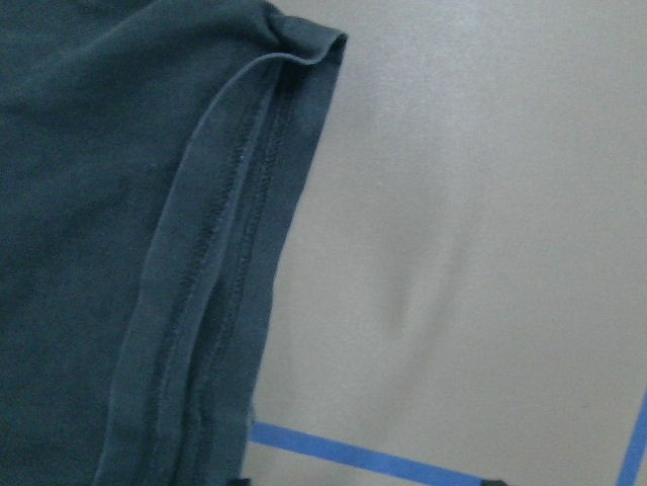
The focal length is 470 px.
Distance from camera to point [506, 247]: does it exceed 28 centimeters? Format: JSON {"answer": false}
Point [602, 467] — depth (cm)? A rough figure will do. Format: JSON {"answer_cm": 24}
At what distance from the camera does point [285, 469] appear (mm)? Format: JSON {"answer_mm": 213}
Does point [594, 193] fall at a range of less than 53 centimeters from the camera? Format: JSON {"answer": true}
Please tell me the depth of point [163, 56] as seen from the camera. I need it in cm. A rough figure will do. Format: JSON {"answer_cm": 19}
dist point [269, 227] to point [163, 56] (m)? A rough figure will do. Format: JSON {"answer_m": 0.08}
